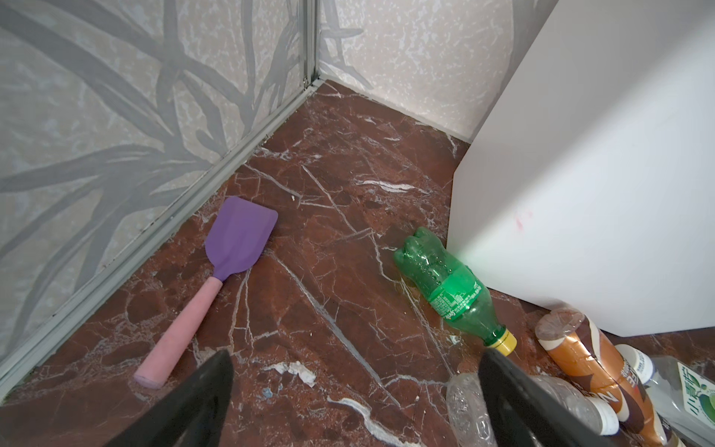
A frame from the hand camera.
Right or left — which way should the gripper go to line up with the purple spatula seen at (x=244, y=224)?

Left

To get to the green bottle seen at (x=458, y=295) in this view, which way must the purple spatula seen at (x=244, y=224) slide, left or right?

Right

In the image, going from the purple spatula seen at (x=244, y=224) to the green bottle seen at (x=458, y=295), is the direction up or down?

Down

If the gripper were moved 19 centimeters forward, would its fingertips stop short of the green bottle seen at (x=458, y=295)?

No

